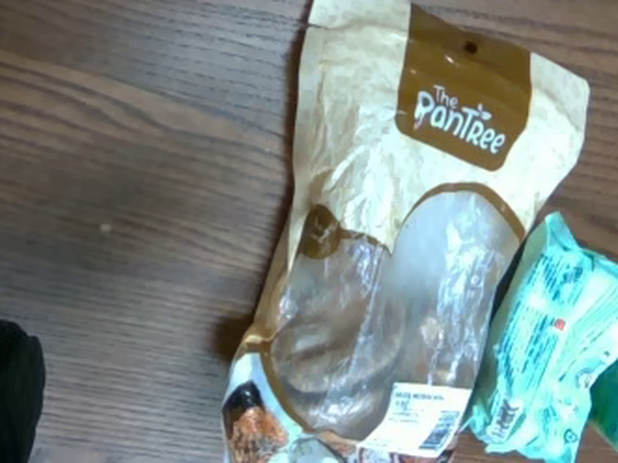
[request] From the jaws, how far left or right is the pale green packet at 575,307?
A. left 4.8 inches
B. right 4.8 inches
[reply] B
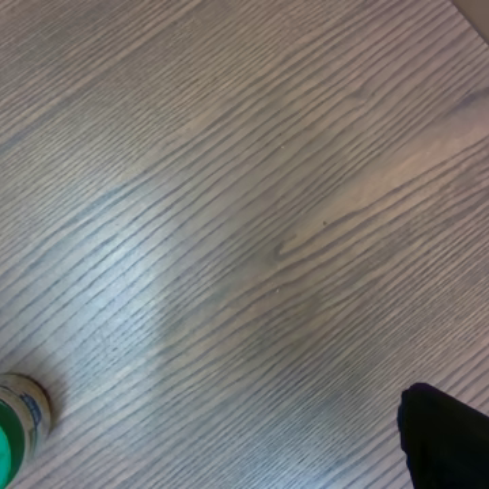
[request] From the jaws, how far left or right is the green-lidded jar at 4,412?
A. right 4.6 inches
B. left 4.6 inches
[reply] B
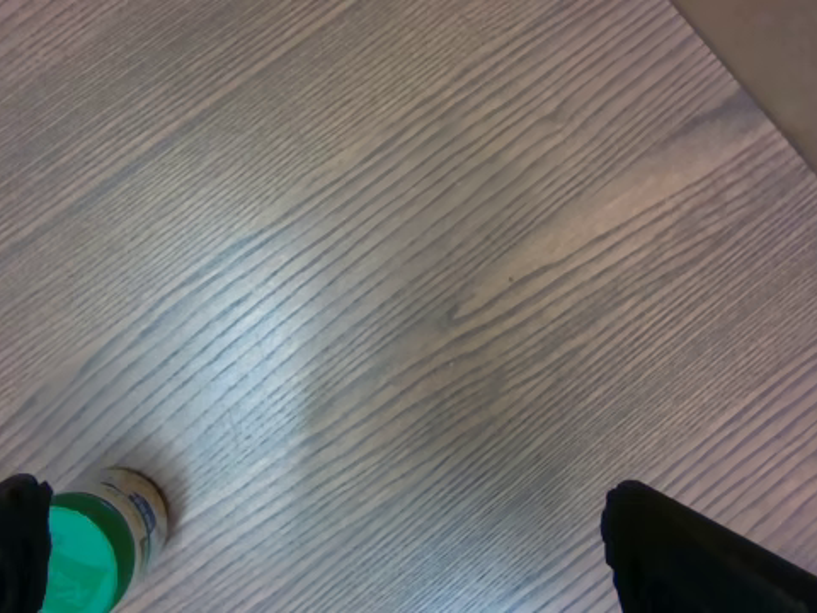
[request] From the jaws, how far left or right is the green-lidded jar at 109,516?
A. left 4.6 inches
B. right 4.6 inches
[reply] A
